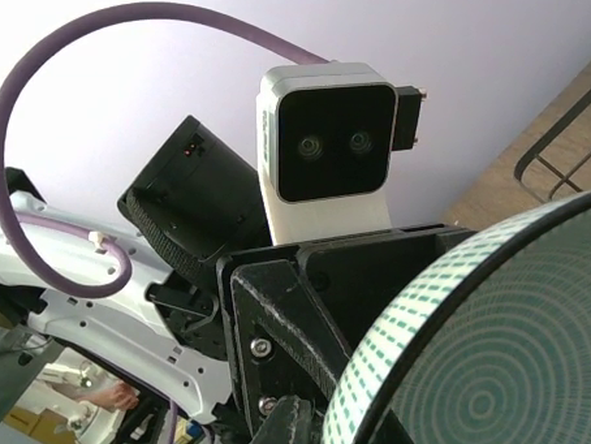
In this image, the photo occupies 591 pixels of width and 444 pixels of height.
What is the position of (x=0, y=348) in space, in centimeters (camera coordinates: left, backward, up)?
(57.5, -100.8, -24.7)

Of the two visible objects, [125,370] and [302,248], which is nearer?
[302,248]

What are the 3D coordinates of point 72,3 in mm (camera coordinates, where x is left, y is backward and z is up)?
(292, -691, 287)

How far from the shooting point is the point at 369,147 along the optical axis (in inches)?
7.22

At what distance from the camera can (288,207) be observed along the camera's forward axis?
193 millimetres

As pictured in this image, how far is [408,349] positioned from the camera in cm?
6.5

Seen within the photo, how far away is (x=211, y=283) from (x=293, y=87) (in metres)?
0.145

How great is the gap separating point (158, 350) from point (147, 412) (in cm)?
97.9

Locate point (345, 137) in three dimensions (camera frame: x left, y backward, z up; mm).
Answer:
(-18, -179, 30)

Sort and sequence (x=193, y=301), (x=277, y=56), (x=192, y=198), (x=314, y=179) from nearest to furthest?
(x=314, y=179) → (x=192, y=198) → (x=193, y=301) → (x=277, y=56)

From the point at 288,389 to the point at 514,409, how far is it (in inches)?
3.10

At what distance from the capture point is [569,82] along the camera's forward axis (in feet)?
2.443

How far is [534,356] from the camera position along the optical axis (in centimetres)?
11.6

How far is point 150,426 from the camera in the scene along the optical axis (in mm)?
1353

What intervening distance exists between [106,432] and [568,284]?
1.481 metres

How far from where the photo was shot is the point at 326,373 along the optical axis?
12.7 centimetres

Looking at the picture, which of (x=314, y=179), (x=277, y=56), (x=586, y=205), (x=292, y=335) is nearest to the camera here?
(x=586, y=205)

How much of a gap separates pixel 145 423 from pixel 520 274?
143.9cm

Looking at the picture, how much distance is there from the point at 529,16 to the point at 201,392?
665 millimetres

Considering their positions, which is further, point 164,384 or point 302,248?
point 164,384

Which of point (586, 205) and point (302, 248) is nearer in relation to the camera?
point (586, 205)

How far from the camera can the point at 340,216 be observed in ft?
0.649

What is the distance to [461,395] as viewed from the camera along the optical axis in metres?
0.115
